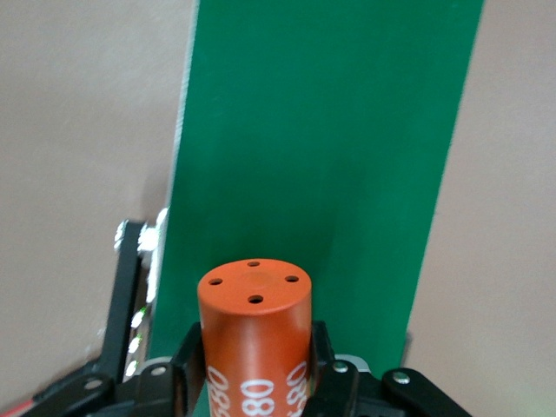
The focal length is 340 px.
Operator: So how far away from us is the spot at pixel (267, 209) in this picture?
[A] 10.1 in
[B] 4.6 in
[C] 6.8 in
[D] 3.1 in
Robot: C
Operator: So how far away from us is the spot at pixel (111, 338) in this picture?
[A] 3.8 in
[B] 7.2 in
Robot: B
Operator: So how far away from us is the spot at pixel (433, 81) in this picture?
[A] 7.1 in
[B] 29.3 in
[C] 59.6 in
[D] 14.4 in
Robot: A
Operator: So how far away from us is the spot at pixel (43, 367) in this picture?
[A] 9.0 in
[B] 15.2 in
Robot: A
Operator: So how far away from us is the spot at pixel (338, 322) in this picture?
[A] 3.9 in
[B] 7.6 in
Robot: B
